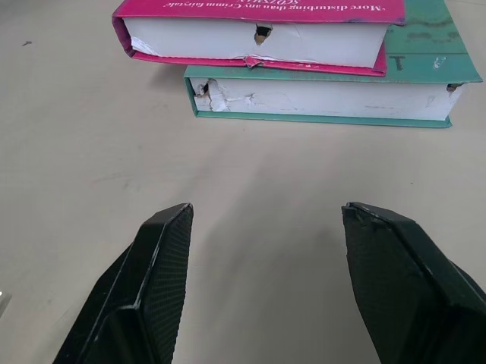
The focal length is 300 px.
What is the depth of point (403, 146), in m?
0.183
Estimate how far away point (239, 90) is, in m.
0.185
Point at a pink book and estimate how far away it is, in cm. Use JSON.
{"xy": [317, 36], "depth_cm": 15.1}
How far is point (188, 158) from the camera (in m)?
0.188
